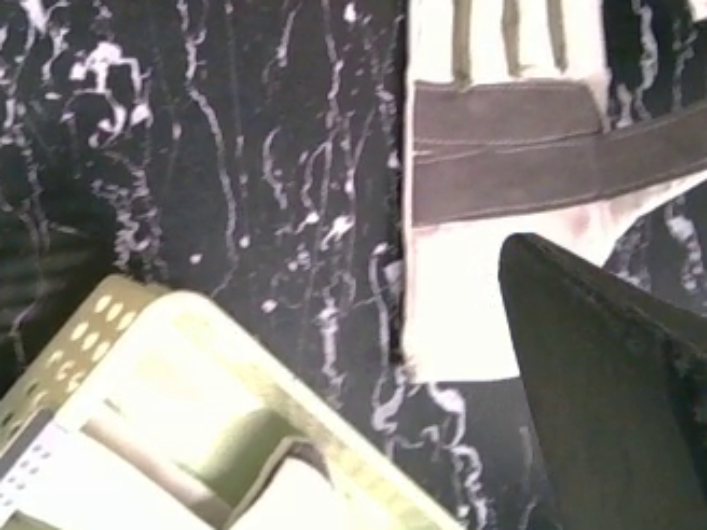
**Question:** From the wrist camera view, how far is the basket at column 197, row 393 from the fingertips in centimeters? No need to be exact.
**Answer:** about 27 cm

